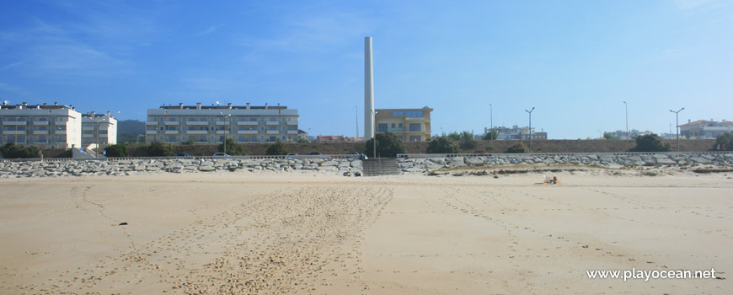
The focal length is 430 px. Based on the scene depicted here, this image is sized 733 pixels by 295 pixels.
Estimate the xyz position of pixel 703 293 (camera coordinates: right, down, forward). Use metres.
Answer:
(4.58, 1.99, 5.89)

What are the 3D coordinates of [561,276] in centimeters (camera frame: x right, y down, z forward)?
(297, 197, 661)

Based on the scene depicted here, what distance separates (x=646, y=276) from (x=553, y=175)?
2003 cm

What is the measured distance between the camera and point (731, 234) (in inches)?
371

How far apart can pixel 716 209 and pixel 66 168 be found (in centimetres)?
3960

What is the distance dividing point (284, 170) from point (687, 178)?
26.2 metres

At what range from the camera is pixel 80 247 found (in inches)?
342

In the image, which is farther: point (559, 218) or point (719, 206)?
point (719, 206)

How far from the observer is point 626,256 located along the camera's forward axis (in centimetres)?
769

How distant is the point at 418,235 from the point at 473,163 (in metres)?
28.7

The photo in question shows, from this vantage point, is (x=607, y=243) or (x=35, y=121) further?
(x=35, y=121)

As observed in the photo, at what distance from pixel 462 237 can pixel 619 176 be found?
21156 mm

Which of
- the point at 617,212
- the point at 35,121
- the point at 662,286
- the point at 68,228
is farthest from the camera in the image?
the point at 35,121

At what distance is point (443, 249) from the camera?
8.22m

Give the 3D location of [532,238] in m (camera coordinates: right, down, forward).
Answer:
(3.50, 1.92, 9.10)

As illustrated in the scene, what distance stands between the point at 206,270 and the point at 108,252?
8.78 ft

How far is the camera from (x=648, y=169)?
2934 centimetres

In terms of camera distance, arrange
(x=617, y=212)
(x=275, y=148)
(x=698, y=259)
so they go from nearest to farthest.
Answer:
(x=698, y=259) → (x=617, y=212) → (x=275, y=148)

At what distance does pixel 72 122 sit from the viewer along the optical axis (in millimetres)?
79562

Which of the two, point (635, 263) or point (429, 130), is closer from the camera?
point (635, 263)

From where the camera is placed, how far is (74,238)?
31.1 ft

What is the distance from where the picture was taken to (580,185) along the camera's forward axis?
21.1 meters

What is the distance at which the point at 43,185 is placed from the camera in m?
22.2
